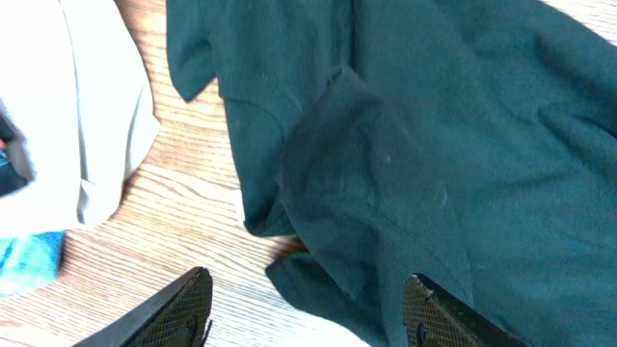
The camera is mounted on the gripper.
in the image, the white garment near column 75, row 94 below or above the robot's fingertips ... above
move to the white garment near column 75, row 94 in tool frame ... left 16.0 cm, then up 2.7 cm, then forward 14.5 cm
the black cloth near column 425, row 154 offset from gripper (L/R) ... right 8.4 cm
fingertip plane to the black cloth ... 13.8 cm
